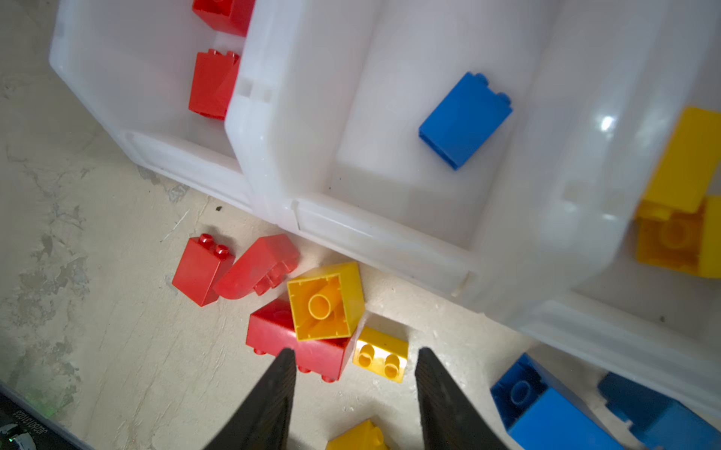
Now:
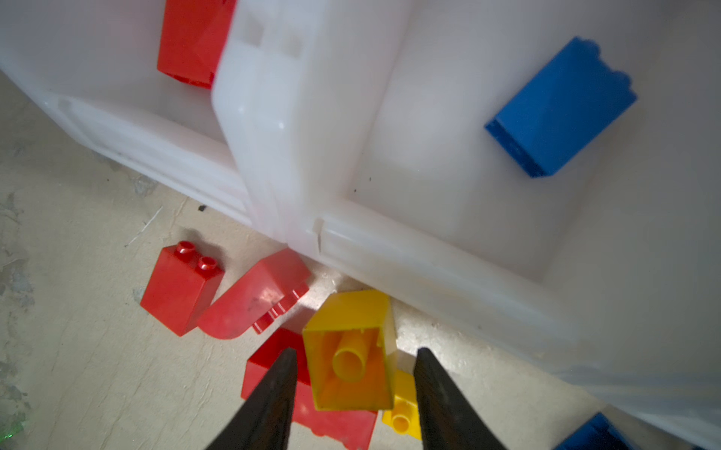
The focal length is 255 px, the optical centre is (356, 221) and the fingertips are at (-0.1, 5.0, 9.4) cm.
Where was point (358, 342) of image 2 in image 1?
[326, 290]
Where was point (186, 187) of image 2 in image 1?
[208, 188]
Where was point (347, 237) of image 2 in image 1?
[314, 212]
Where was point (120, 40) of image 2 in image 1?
[165, 91]
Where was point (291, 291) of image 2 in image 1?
[282, 261]
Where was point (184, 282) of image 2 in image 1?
[204, 263]
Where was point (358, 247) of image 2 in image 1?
[323, 219]
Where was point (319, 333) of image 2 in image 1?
[298, 284]
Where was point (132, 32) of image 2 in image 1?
[173, 86]
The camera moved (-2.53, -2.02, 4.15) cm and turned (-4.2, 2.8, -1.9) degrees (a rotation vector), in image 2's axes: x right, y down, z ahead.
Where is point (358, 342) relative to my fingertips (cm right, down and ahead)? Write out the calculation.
In image 1: (326, 290)
Lens distortion: small
Without the rotation = (326, 290) rotated by (4.2, -2.8, 1.9) degrees = (312, 269)
Shift in y = 269 - 342 = -73 px
Pixels from centre = 269 - 221 = 48 px
Depth = (focal length · move down - pixels from centre · move ahead) / shift = (255 · (-2.02) - 48 · 4.15) / (-73) = (-515.1 - 199.2) / (-73) = -714.3 / (-73) = 9.8 cm
Right of the camera ≈ 0.0 cm
Down from the camera ≈ 4.4 cm
Offset = (right, down, depth) - fingertips = (0.0, 4.4, 9.8) - (-0.1, 5.0, 9.4) = (0.1, -0.6, 0.4) cm
Between the fingers? maybe
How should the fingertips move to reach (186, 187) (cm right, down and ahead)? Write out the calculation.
In image 1: (208, 188)
Lens distortion: small
Without the rotation = (208, 188) rotated by (4.2, -2.8, 1.9) degrees = (190, 162)
Shift in y = 162 - 187 = -25 px
Pixels from centre = 162 - 221 = -59 px
Depth = (focal length · move down - pixels from centre · move ahead) / shift = (255 · (-2.02) - (-59) · 4.15) / (-25) = (-515.1 - (-244.85)) / (-25) = -270.25 / (-25) = 10.8 cm
Right of the camera = (x - centre x) · depth / focal length = (186 - 356) · 10.8 / 255 = -7.2 cm
Down from the camera = (y - centre y) · depth / focal length = (187 - 221) · 10.8 / 255 = -1.4 cm
Offset = (right, down, depth) - fingertips = (-7.2, -1.4, 10.8) - (-0.1, 5.0, 9.4) = (-7.1, -6.4, 1.4) cm
Between the fingers? no
